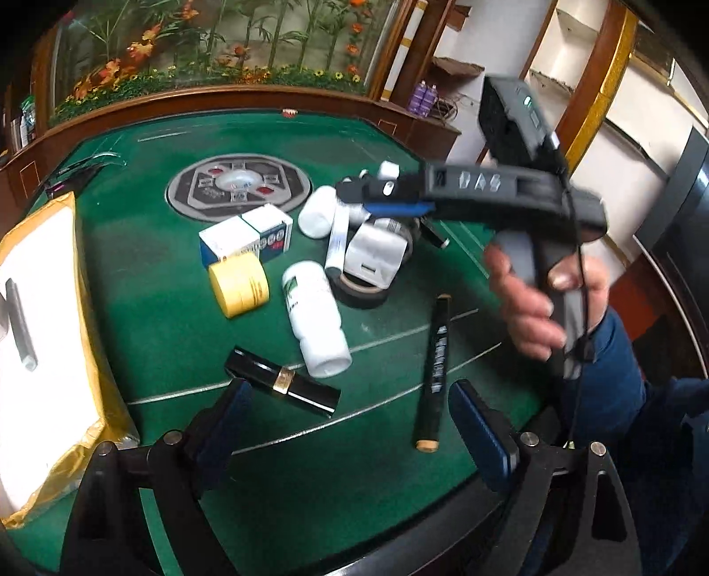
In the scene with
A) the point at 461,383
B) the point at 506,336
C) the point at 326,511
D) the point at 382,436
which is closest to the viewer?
the point at 461,383

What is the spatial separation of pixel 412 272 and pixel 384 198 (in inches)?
5.61

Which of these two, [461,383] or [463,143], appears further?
[463,143]

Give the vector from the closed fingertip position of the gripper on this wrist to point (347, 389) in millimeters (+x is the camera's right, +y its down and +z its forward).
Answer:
(-2, 25, 57)

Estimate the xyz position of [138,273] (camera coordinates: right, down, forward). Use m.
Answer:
(-0.193, -0.030, 0.191)

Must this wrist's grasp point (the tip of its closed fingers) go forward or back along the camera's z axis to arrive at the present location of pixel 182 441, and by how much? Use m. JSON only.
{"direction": "back", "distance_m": 0.065}

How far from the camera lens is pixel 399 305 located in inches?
9.97

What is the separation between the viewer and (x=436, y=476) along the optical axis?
160 mm

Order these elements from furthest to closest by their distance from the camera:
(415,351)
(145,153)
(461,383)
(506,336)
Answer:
1. (145,153)
2. (506,336)
3. (415,351)
4. (461,383)

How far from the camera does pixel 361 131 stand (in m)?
0.601

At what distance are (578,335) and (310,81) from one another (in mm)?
1507

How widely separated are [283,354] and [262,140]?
43.3cm

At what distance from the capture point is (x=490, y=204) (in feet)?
0.395

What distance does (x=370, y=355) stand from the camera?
0.691ft

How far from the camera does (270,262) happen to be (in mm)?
241

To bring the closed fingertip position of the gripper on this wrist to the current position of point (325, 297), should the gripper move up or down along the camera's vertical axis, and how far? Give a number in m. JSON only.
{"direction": "up", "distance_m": 0.041}

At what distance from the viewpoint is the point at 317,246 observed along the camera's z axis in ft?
0.894

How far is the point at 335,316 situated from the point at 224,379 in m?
0.088

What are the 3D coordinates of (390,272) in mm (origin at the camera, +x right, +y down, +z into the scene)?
(33, -28, 221)

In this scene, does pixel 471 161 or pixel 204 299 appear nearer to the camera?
pixel 204 299

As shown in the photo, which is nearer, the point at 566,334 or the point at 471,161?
the point at 566,334

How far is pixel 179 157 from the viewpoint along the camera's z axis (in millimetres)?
329

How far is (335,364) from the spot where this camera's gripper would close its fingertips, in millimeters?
50

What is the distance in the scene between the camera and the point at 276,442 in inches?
5.95

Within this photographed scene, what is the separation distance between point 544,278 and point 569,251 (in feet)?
0.085

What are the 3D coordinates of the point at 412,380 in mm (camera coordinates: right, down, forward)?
(49, 59, 206)

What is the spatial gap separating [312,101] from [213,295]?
1337 mm
